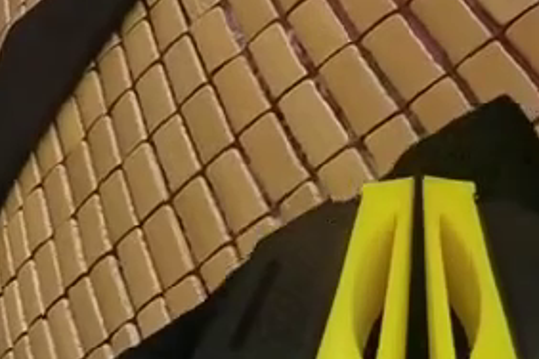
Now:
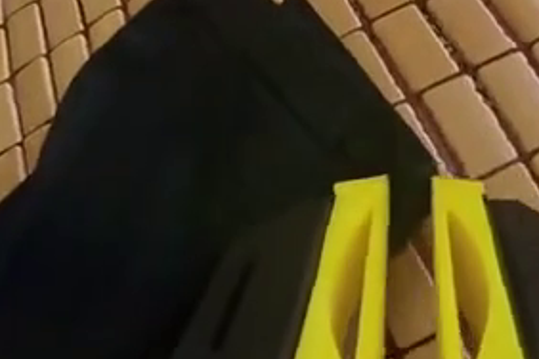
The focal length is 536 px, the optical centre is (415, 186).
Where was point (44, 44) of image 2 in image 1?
out of view
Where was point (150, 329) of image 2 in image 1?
out of view
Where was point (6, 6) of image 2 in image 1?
out of view
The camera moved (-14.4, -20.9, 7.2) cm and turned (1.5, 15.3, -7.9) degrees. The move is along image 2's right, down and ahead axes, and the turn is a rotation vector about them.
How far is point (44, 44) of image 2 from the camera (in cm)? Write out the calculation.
Same point in image 1: out of view, so can't triangulate
Estimated depth ≈ 22.4 cm
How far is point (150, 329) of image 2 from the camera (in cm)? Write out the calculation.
Same point in image 1: out of view, so can't triangulate
Estimated depth ≈ 17.6 cm
